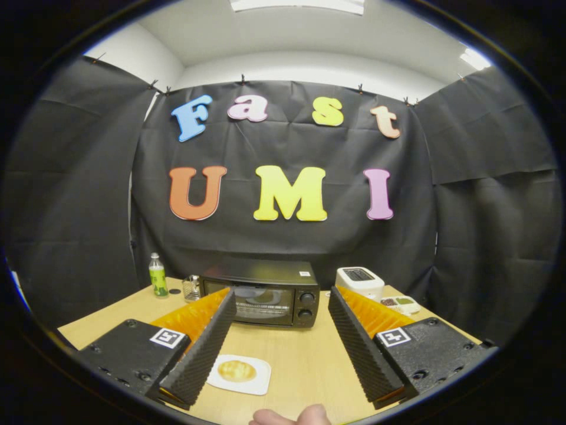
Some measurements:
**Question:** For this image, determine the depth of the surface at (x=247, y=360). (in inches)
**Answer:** Depth: 12.7 in.

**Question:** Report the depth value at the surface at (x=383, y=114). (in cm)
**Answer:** It's 96.4 cm away.

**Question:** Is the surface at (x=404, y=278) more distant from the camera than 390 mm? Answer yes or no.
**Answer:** Yes

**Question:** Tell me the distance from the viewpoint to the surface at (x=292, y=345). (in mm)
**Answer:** Estimated at 403 mm.

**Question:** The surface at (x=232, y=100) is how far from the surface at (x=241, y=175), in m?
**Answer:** ~0.572 m

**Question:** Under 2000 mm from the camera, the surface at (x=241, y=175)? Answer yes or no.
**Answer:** Yes

